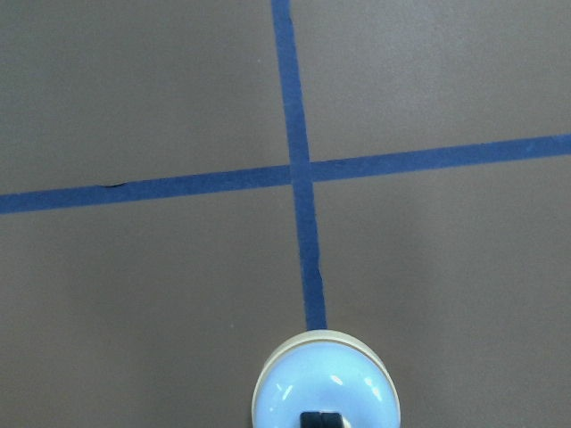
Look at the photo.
### The spot at (471,324) closer than 30 centimeters to the lens? Reply YES or NO.
YES

### Measure the spot at (15,366) to the spot at (410,340), straight line.
Approximately 19.2 centimeters

### What distance is the spot at (18,377) from the camera at?
Approximately 20.2 centimeters

### What's the length of the vector from the spot at (169,401) to the spot at (18,377)?
Approximately 7.8 centimeters

### What's the camera depth reading for the spot at (169,401)?
Approximately 19.5 centimeters

### Depth estimate for the spot at (15,366), please.
Approximately 20.2 centimeters

### Can you tell how far the spot at (550,99) is from the camera?
Approximately 19.6 centimeters

